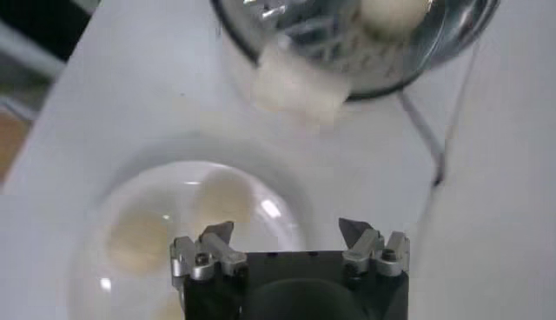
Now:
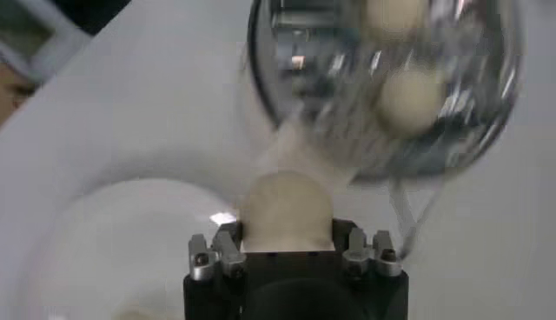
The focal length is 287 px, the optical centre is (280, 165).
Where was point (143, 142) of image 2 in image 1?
[146, 135]
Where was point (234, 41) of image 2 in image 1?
[205, 14]
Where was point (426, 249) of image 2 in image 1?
[462, 171]
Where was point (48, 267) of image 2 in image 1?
[92, 270]
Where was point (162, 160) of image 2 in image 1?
[169, 147]
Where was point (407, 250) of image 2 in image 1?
[441, 174]
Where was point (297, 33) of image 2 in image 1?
out of view
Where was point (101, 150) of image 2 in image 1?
[109, 153]
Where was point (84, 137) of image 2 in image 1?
[91, 145]
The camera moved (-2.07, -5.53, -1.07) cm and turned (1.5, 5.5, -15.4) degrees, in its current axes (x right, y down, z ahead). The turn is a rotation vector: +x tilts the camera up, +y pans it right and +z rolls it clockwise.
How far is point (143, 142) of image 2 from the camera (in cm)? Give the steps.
Same point in image 1: (146, 135)
Lens distortion: small
Corrected for the turn = (146, 135) rotated by (-1.5, -5.5, 15.4) degrees = (124, 101)
Disparity in y = 101 − 142 = -41 px
Pixels from centre = 101 − 165 = -64 px
Depth = (focal length × move down − pixels from centre × move ahead) ÷ disparity = (287 × (-5.53) − (-64) × (-1.07)) ÷ (-41) = (-1587.11 − 68.48) ÷ (-41) = -1655.59 ÷ (-41) = 40.4 cm
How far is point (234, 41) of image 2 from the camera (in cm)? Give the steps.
Same point in image 1: (205, 14)
Lens distortion: small
Corrected for the turn = (205, 14) rotated by (-1.5, -5.5, 15.4) degrees = (219, 2)
Disparity in y = 2 − 41 = -39 px
Pixels from centre = 2 − 165 = -163 px
Depth = (focal length × move down − pixels from centre × move ahead) ÷ disparity = (287 × (-5.53) − (-163) × (-1.07)) ÷ (-39) = (-1587.11 − 174.41) ÷ (-39) = -1761.52 ÷ (-39) = 45.2 cm
